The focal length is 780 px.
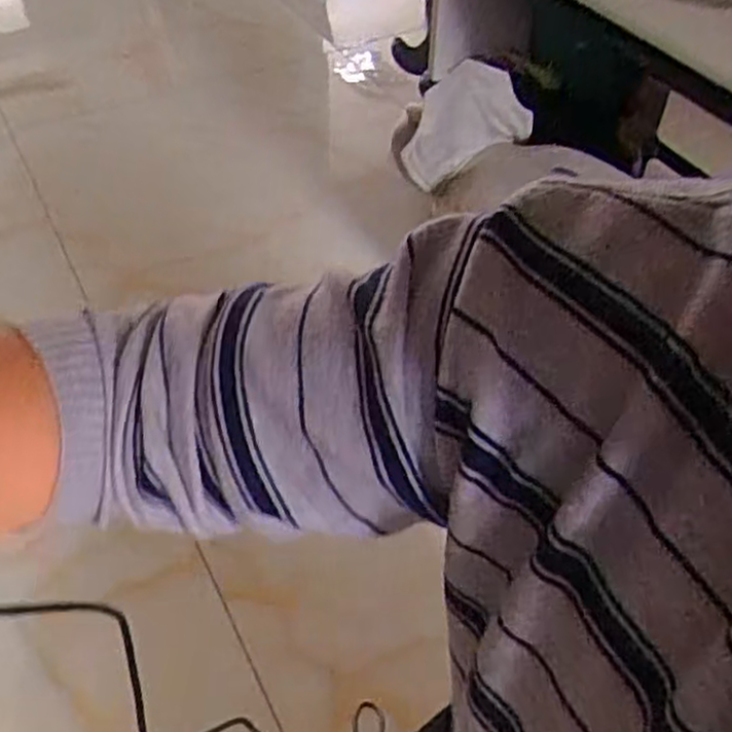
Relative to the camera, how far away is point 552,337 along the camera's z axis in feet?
0.80

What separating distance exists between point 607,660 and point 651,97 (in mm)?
1143

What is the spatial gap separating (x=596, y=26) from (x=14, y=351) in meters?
1.07

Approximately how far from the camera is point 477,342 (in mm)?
248

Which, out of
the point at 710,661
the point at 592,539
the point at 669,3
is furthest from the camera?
the point at 669,3

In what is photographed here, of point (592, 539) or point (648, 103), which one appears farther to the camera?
point (648, 103)

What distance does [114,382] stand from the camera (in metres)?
0.31

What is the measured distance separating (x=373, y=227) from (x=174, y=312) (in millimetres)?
1270

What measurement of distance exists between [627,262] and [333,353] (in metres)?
0.11

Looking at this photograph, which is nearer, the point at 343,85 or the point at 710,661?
the point at 710,661

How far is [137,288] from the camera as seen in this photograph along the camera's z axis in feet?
4.67

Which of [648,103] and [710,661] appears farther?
[648,103]

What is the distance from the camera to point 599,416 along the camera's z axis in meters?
0.23

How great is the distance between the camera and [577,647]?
9.49 inches

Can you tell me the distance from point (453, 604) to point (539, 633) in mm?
51

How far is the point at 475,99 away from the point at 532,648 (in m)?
1.04

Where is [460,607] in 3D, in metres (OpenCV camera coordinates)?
(0.035, 0.090, 0.292)

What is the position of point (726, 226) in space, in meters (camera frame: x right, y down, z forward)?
(0.105, -0.041, 0.228)

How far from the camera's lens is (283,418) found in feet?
0.96

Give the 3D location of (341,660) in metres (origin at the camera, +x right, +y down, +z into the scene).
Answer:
(-0.028, 0.342, 0.913)

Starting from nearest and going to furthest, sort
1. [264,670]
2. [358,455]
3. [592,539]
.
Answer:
1. [592,539]
2. [358,455]
3. [264,670]

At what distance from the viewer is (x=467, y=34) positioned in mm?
1458

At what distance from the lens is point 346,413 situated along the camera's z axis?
0.28 meters
